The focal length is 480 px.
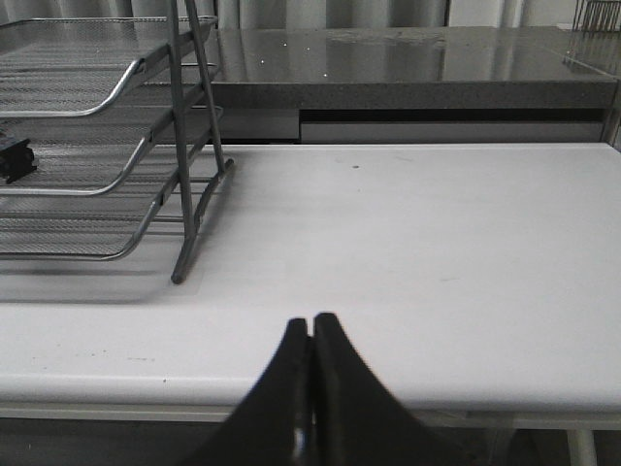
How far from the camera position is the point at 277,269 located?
45.5 centimetres

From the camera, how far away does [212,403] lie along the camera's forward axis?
13.20 inches

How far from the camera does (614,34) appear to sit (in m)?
1.085

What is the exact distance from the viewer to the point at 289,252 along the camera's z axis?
0.479 meters

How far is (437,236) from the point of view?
0.502 m

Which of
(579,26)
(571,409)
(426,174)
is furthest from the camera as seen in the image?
(579,26)

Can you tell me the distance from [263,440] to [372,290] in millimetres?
364

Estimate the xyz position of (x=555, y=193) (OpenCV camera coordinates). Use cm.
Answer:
(30.2, -3.4, 58.7)

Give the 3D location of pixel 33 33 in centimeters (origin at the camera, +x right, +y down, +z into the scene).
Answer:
(-35.2, -24.1, 61.8)

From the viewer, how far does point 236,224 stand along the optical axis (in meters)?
0.531

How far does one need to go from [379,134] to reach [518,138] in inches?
8.25

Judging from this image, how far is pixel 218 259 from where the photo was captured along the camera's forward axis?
1.541 feet

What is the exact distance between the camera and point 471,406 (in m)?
0.327

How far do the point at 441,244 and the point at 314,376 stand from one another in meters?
0.423

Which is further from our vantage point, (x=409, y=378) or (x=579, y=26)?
(x=579, y=26)

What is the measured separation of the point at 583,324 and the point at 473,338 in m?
0.092

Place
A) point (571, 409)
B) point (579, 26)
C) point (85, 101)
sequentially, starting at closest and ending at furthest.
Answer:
point (571, 409), point (85, 101), point (579, 26)

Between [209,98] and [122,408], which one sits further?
[209,98]

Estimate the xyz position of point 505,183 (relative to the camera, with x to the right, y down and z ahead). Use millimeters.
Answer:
(252, -49, 613)

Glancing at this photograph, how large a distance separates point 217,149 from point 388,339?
1.119 ft

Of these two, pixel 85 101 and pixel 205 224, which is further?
pixel 205 224

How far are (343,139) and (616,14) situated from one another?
85.2 cm

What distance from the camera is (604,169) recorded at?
64.5cm
